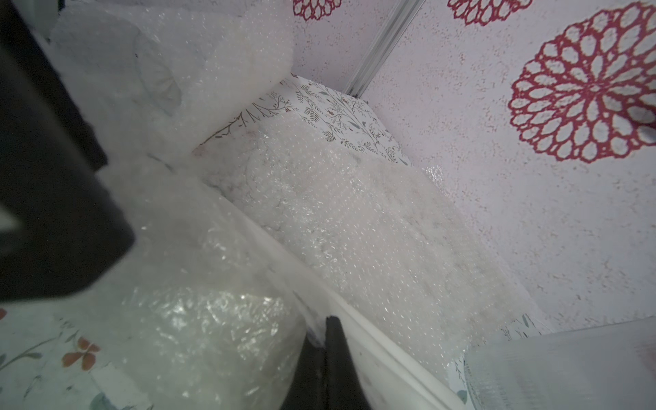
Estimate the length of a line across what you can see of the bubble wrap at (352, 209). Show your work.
Real size ≈ 41.5 cm
Opposite edges: (258, 130), (495, 330)
Size in the image = √((495 − 258)² + (330 − 130)²) = 310 px
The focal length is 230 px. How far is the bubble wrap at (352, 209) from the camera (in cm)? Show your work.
Distance from the camera = focal length × real size / size in the image = 230 × 41.5 / 310 = 30.8 cm
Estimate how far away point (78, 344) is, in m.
0.118
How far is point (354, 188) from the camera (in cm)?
34.1
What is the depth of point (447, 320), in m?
0.280
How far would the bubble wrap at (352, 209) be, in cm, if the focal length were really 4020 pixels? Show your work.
Distance from the camera = focal length × real size / size in the image = 4020 × 41.5 / 310 = 538.2 cm
